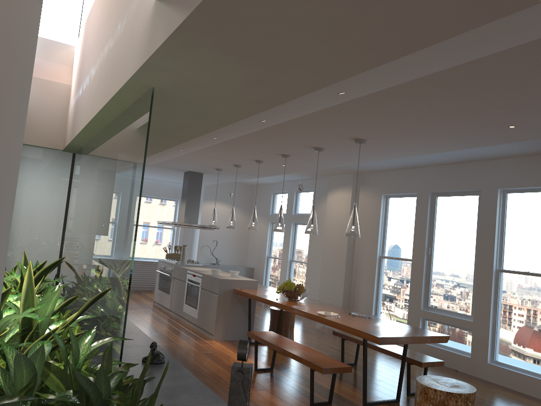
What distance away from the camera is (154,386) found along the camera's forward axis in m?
3.16

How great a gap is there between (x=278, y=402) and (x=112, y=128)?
2.76m

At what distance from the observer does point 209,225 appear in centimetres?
780

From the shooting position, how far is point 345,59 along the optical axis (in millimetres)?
2111

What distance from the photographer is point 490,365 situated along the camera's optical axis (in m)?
5.63

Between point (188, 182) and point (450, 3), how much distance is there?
23.9ft

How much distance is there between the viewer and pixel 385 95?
3328mm

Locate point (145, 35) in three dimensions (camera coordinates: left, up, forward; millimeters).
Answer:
(663, 883, 2474)

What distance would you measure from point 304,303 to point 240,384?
11.6 feet

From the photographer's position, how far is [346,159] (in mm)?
5897

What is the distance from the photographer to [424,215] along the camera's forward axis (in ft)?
22.3

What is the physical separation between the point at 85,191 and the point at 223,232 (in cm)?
659

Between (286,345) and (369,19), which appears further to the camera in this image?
(286,345)

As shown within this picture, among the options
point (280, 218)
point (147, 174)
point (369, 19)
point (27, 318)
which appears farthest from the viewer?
point (147, 174)

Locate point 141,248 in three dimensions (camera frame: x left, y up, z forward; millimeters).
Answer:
(2970, -1043, 10817)

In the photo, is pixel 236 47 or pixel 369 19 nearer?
pixel 369 19

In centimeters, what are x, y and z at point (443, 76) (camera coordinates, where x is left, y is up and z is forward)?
(-106, 78, 287)

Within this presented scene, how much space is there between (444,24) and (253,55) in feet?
2.80

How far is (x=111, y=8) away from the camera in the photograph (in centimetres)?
367

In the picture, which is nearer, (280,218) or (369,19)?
(369,19)

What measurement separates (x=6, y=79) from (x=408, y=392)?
4478mm

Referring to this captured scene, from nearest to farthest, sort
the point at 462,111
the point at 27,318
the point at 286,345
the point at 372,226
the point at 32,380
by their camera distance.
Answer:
the point at 32,380
the point at 27,318
the point at 462,111
the point at 286,345
the point at 372,226

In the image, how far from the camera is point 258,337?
16.4 feet
